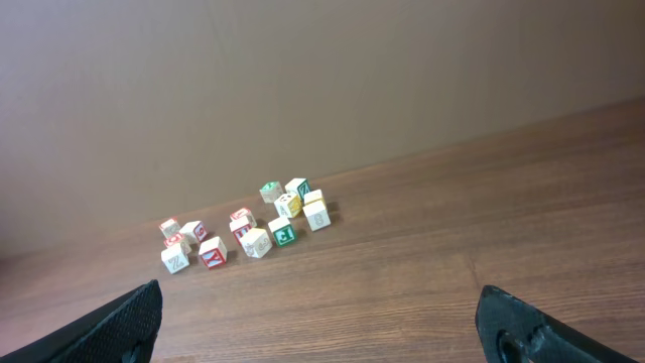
Hey, how wide's the red-faced cube @ x=212, y=248 in mm? Leave out the unit. -> 37
